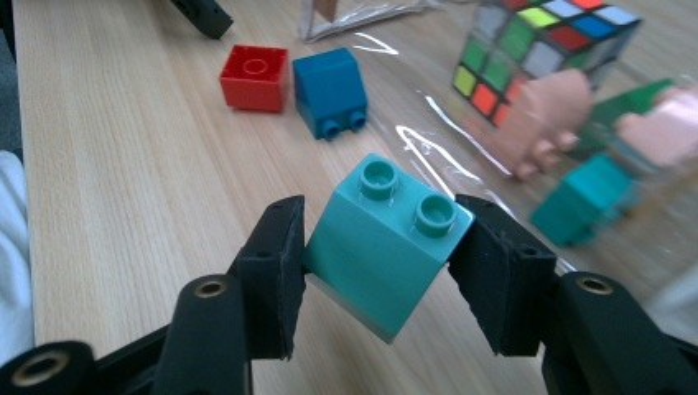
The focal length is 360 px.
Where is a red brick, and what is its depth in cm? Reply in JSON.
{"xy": [254, 76], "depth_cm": 19.3}
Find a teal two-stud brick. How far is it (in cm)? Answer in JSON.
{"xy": [382, 242], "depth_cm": 7.8}
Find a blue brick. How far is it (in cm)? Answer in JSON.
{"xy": [330, 91], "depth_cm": 18.2}
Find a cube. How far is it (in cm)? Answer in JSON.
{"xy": [540, 50], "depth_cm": 16.3}
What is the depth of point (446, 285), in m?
0.15
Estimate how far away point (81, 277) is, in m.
0.15
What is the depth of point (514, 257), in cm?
6.9
